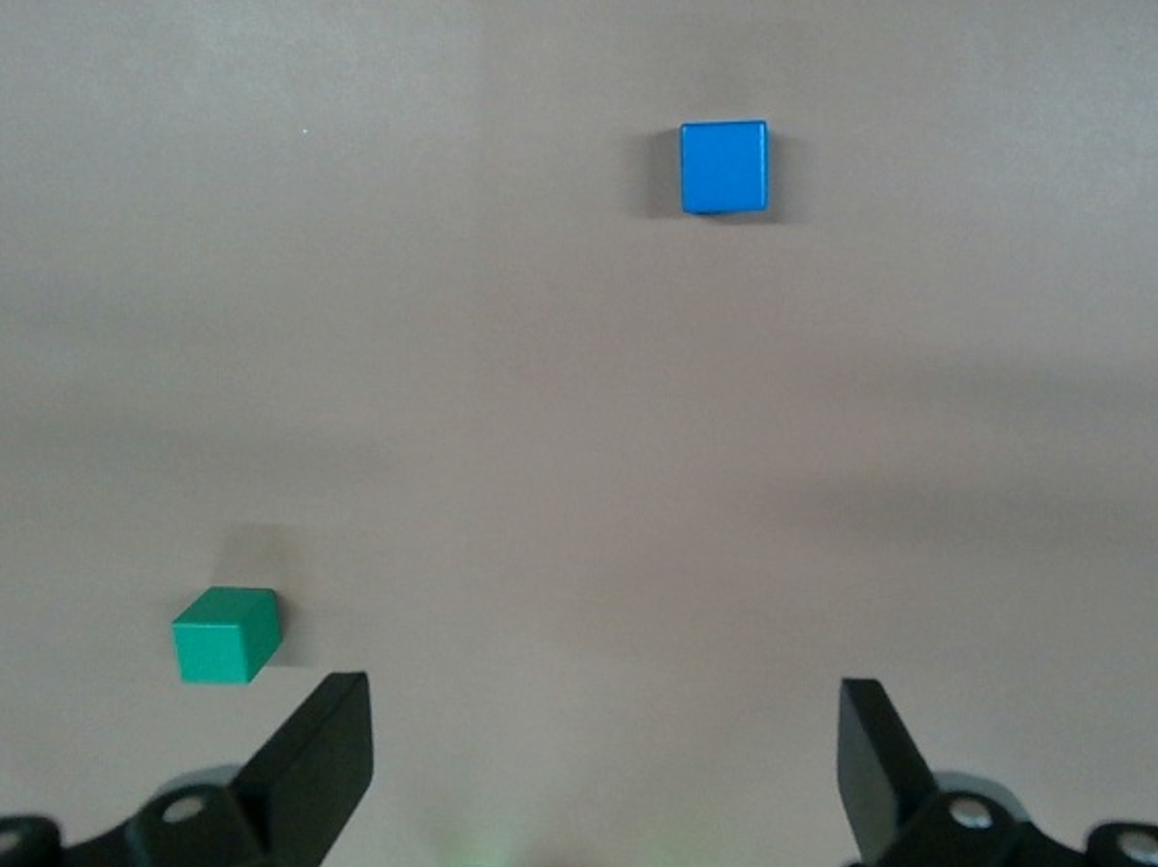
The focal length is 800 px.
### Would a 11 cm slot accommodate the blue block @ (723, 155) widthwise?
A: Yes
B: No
A

